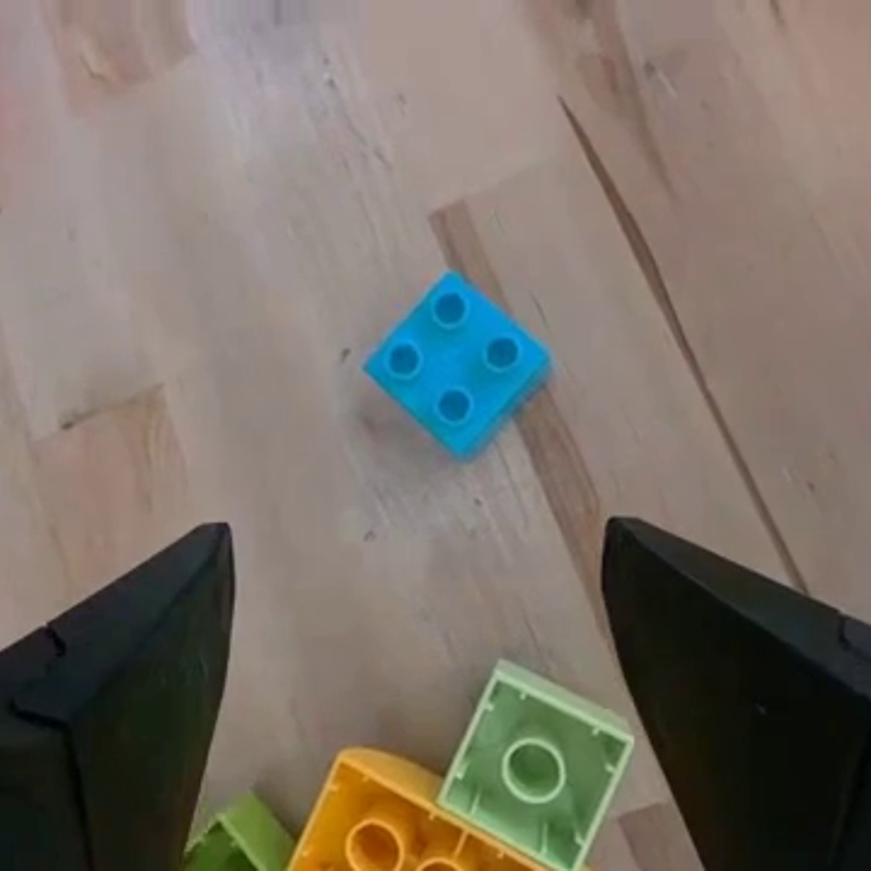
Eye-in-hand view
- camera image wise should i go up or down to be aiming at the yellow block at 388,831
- Down.
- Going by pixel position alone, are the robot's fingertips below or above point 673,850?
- Above.
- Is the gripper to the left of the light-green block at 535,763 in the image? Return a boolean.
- True
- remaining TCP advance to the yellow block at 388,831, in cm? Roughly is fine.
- Approx. 4 centimetres.
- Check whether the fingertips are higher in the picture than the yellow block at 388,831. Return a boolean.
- True.
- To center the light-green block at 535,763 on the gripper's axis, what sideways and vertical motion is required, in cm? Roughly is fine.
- 3 centimetres to the right / 7 centimetres down.
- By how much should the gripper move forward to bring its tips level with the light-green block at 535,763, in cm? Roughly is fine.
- Approx. 4 centimetres.
